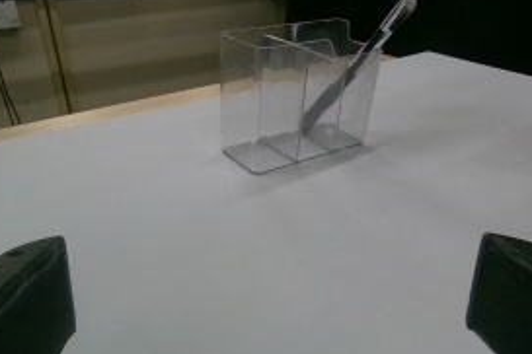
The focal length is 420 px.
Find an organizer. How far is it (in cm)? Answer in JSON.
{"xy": [287, 61], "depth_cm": 29.9}
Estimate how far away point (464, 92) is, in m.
0.514
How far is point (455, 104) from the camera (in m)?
0.482
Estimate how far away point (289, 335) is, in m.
0.212
